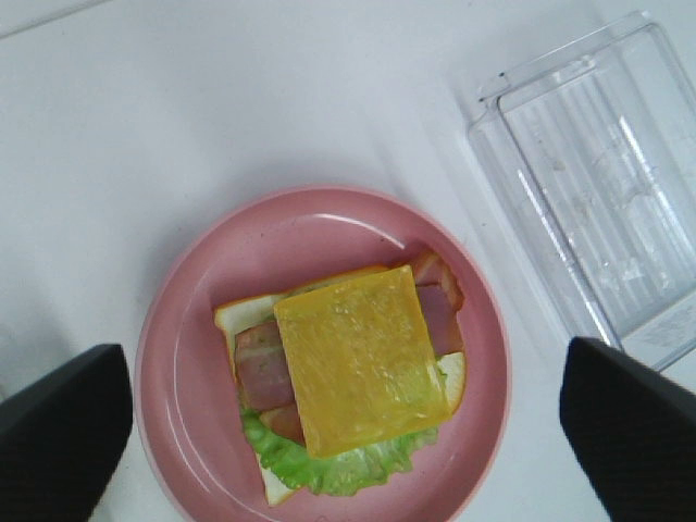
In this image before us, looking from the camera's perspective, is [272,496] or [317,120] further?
[317,120]

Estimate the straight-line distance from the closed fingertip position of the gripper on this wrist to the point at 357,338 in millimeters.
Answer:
178

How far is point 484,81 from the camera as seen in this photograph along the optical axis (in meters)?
0.37

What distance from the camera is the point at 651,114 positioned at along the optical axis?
1.290 ft

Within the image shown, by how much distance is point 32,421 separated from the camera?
8.5 cm

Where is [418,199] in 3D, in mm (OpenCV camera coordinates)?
(47, -24, 349)

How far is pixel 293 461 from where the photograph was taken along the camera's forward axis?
0.29 meters

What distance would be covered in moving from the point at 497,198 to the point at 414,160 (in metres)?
0.06

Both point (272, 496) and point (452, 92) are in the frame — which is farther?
point (452, 92)

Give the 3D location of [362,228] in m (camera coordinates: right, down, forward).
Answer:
(0.010, -0.005, 0.331)

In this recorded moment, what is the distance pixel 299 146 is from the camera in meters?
0.33

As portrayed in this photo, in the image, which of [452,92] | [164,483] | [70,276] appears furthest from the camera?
[452,92]

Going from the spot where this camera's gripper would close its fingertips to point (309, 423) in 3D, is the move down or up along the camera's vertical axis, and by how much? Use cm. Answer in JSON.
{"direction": "down", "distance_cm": 6.7}

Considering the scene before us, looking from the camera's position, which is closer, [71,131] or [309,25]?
[71,131]

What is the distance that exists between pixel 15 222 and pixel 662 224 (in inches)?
16.38

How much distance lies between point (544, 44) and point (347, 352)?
257mm

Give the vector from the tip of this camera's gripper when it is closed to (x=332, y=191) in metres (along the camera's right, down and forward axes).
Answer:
(-0.008, -0.058, 0.187)

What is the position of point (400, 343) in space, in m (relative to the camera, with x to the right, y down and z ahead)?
(0.031, 0.060, 0.301)

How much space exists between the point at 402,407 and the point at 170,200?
0.582 ft

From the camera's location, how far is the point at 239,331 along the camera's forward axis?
0.955 ft

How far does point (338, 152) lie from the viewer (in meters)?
0.34

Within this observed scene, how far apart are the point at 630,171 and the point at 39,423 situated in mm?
397

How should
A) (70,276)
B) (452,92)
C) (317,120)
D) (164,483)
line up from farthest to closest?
(452,92)
(317,120)
(70,276)
(164,483)

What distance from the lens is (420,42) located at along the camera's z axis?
0.36m

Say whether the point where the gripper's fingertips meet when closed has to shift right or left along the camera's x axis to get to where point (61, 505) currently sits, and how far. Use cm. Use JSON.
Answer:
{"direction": "left", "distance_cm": 4.9}

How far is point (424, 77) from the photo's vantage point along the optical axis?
1.172 ft

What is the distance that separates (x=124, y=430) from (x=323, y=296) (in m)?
0.18
